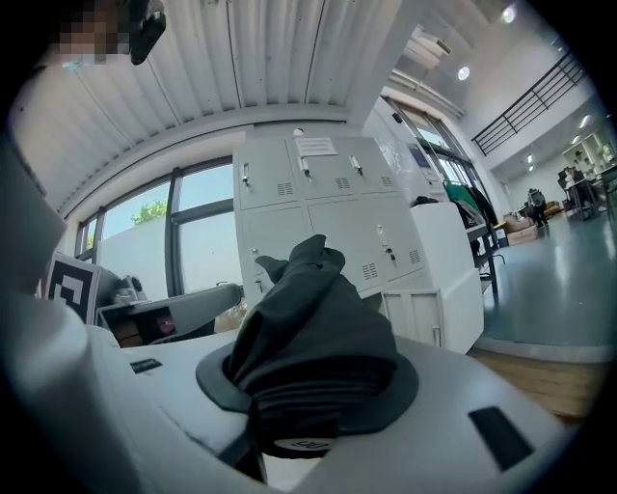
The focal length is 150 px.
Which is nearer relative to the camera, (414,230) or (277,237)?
(277,237)

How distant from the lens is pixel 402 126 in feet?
5.585

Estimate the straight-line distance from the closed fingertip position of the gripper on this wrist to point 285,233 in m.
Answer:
0.494

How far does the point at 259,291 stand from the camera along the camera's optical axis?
20.36 inches

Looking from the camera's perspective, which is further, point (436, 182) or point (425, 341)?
point (436, 182)

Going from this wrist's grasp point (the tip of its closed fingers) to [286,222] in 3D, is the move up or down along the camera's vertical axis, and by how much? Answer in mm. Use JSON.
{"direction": "up", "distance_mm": 150}

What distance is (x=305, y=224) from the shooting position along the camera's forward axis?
0.603m

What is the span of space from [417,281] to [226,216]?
1543mm

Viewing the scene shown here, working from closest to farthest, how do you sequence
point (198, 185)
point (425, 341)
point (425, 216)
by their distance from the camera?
1. point (425, 341)
2. point (425, 216)
3. point (198, 185)

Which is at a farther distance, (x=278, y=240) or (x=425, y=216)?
(x=425, y=216)

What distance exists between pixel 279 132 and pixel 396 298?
1.710m

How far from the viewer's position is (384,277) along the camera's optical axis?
1.970ft

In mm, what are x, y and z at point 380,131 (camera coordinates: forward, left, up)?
(1529, -945, 1520)

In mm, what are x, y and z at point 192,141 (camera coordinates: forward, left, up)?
(1072, 1217, 1089)

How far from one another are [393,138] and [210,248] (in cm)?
254.9

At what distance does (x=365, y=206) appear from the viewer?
2.191ft

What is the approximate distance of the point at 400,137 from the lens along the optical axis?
1.587 metres

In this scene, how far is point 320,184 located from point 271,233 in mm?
330

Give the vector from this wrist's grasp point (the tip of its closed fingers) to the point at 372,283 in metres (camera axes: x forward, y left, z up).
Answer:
(0.481, -0.279, -0.107)

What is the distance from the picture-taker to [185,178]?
1.308 meters

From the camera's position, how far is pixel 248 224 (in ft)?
1.860

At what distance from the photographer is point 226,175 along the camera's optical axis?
53.91 inches

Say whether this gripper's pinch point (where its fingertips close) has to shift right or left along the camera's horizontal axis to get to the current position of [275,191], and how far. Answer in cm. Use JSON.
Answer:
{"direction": "left", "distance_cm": 14.5}

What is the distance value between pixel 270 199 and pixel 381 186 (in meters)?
0.586

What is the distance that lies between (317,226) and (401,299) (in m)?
0.454

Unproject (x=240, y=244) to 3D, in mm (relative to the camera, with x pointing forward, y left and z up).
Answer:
(544, 272, 5)

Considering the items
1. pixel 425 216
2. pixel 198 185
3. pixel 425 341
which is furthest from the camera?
pixel 198 185
